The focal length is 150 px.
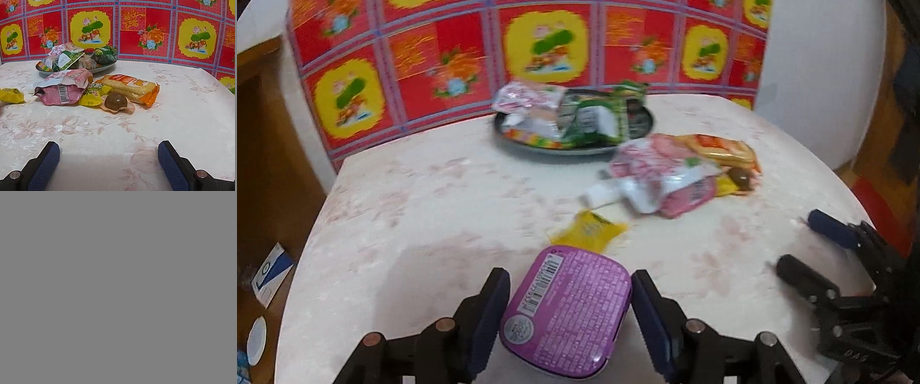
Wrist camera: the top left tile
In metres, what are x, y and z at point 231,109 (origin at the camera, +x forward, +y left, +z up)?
(0.168, -0.158, -0.017)

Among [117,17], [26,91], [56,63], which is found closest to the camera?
[26,91]

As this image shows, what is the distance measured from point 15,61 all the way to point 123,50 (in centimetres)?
35.5

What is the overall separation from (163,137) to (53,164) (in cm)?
10.1

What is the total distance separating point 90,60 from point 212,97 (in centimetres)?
22.7

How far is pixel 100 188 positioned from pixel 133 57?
0.363 metres

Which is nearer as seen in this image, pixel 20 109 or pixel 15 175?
pixel 15 175

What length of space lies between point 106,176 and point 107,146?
0.032 metres

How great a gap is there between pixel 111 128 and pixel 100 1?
0.344 m

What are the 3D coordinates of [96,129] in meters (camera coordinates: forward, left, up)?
(0.147, 0.020, -0.034)

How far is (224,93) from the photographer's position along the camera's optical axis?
0.205 m

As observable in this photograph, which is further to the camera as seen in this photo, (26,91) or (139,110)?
(26,91)

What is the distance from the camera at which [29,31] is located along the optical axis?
400 millimetres

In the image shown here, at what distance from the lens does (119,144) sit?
5.14 inches

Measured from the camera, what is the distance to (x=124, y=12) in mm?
355

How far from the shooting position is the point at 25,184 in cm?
5.9

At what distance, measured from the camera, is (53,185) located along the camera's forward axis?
88mm

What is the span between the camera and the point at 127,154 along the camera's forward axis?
120 millimetres

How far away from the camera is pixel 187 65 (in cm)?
39.5

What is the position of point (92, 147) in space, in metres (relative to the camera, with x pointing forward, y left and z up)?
(0.126, 0.021, -0.045)

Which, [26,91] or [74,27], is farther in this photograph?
[74,27]

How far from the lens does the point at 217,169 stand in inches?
3.72

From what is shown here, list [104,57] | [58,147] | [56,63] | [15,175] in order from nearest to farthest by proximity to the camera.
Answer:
[15,175]
[58,147]
[56,63]
[104,57]
